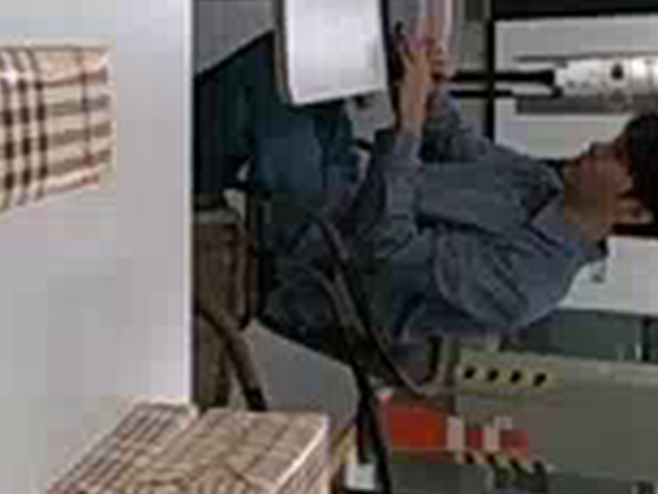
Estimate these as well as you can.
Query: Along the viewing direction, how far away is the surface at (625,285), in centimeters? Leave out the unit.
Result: 788.6
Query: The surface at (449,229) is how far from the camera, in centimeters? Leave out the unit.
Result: 173.7
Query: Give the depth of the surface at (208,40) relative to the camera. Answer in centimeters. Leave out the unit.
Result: 250.0
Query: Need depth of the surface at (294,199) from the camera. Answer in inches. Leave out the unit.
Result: 68.8
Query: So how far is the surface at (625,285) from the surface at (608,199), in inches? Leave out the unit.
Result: 256.1
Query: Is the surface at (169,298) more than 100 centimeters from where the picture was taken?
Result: no
